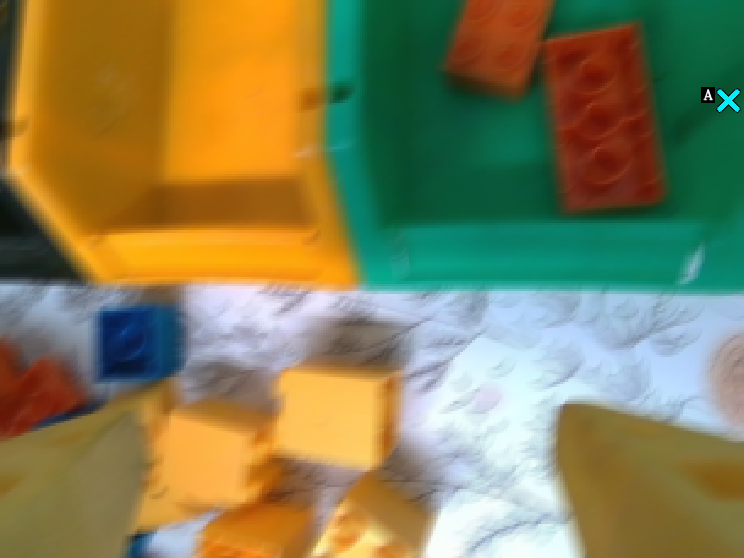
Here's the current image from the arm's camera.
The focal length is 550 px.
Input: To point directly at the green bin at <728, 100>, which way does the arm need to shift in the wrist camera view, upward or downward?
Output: Up
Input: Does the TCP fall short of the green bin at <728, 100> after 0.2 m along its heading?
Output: No
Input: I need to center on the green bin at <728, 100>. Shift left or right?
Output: Right
